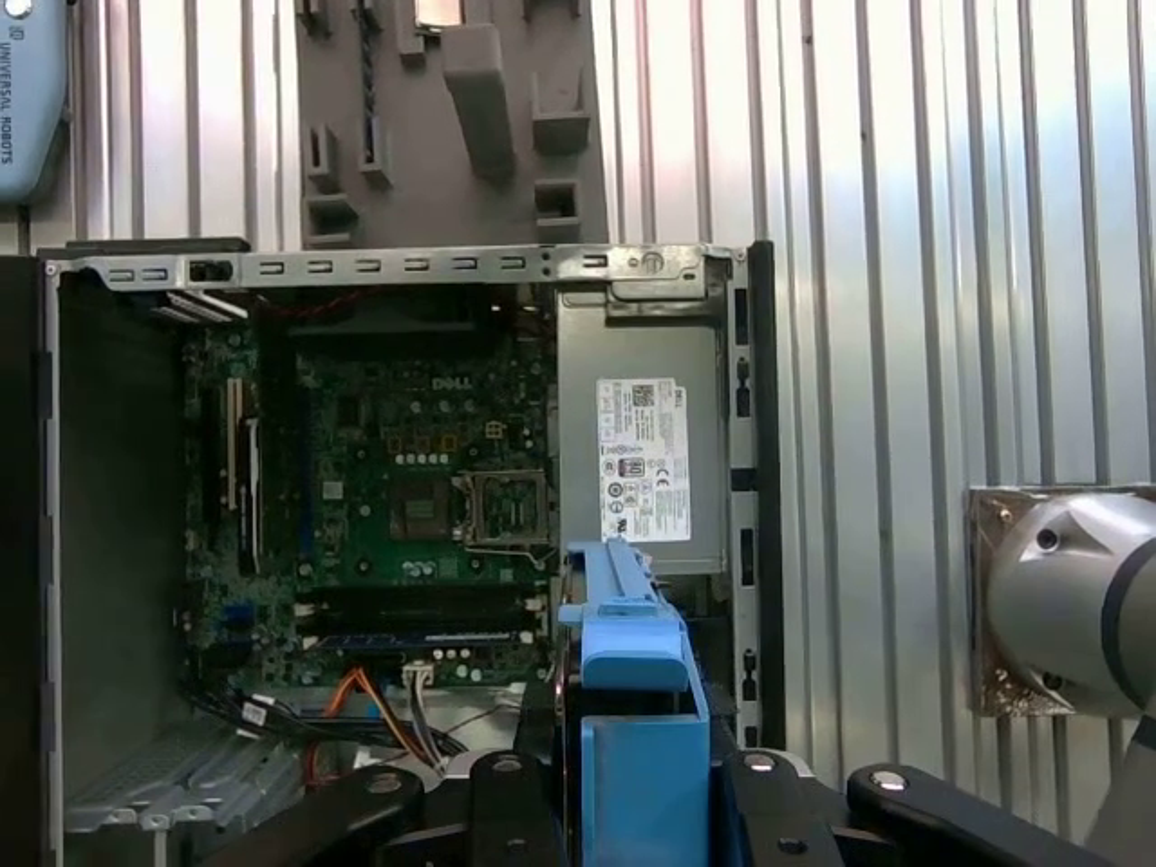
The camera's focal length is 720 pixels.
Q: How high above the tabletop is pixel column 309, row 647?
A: It's 0.044 m up.
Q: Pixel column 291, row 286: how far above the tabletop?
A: Its height is 0.177 m.
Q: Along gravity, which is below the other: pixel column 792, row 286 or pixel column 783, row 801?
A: It's pixel column 792, row 286.
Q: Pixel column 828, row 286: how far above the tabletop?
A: It's 0.000 m up.
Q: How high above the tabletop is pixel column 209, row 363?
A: It's 0.021 m up.
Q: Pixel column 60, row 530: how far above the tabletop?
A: Its height is 0.168 m.
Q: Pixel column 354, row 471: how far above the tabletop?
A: It's 0.022 m up.
